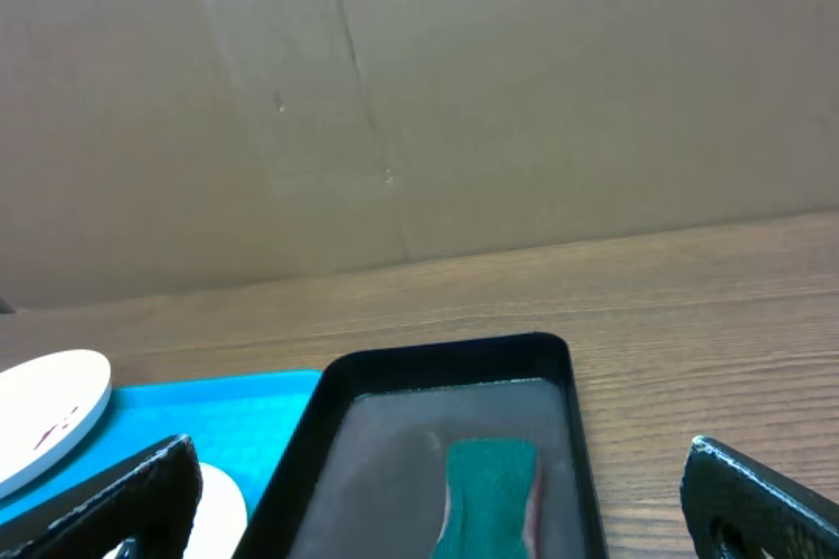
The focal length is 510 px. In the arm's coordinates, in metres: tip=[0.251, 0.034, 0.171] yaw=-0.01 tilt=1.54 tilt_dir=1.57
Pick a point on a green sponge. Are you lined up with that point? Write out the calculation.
Green sponge: pixel (493, 466)
Going straight down, the gripper lands: below the image
Offset right in the image ≈ -0.001 m
Offset up in the image ≈ 0.139 m
Image right, in the arm's axes = (cos(yaw), sin(yaw)) = (cos(-0.01), sin(-0.01)) = (1.000, -0.010)
Image up, in the arm's axes = (-sin(yaw), cos(yaw)) = (0.010, 1.000)
Move = offset right * image right + offset up * image up = -0.001 * (1.000, -0.010) + 0.139 * (0.010, 1.000) = (0.000, 0.139) m
Target = tip + move = (0.251, 0.034) + (0.000, 0.139) = (0.251, 0.173) m
Distance to move = sqrt(0.000^2 + 0.139^2) = 0.139 m
Lined up (within 0.02 m)? 0.139 >= 0.02, so no
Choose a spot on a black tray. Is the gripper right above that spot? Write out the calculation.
Black tray: pixel (406, 398)
Going straight down, the gripper lands: below the image
Offset right in the image ≈ -0.066 m
Offset up in the image ≈ 0.247 m
Image right, in the arm's axes = (cos(yaw), sin(yaw)) = (cos(-0.01), sin(-0.01)) = (1.000, -0.010)
Image up, in the arm's axes = (-sin(yaw), cos(yaw)) = (0.010, 1.000)
Move = offset right * image right + offset up * image up = -0.066 * (1.000, -0.010) + 0.247 * (0.010, 1.000) = (-0.064, 0.248) m
Target = tip + move = (0.251, 0.034) + (-0.064, 0.248) = (0.187, 0.282) m
Distance to move = sqrt((-0.064)^2 + 0.248^2) = 0.256 m
Lined up (within 0.02 m)? 0.256 >= 0.02, so no
